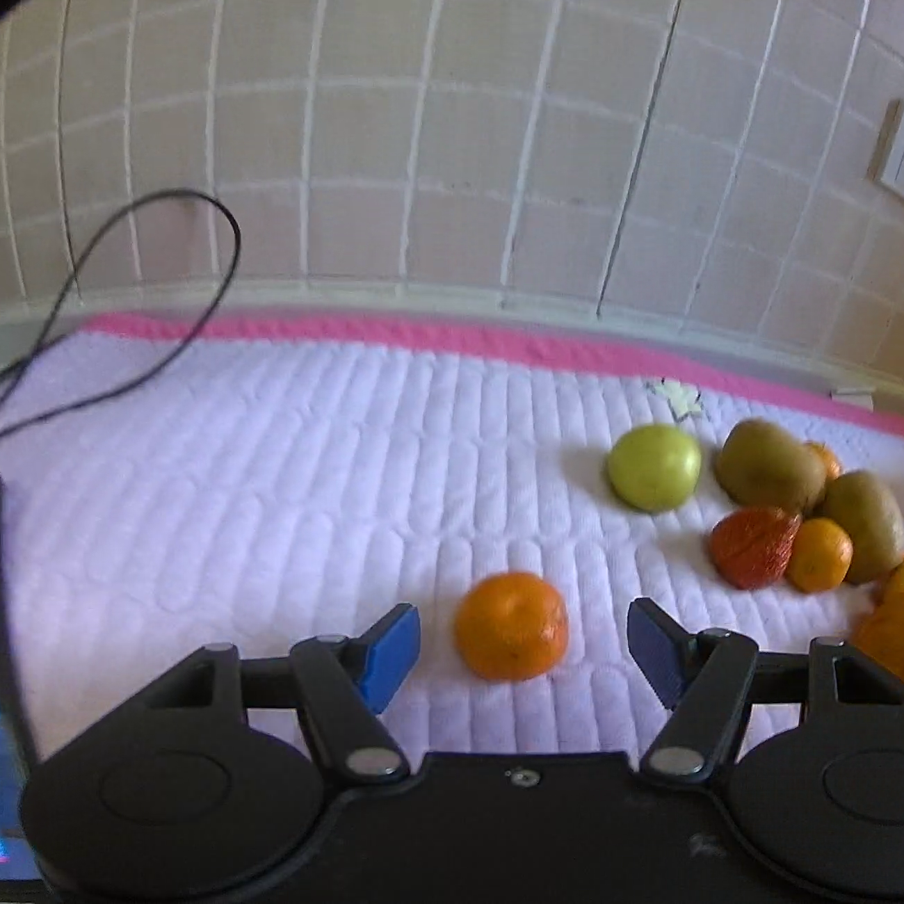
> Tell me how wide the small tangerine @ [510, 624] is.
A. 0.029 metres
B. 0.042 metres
B
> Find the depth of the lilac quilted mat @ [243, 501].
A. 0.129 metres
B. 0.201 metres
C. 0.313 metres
B
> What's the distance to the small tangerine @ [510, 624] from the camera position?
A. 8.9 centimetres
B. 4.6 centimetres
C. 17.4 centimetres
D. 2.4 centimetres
C
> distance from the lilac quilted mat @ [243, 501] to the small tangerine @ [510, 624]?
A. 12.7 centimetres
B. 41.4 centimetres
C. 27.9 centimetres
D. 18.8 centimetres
A
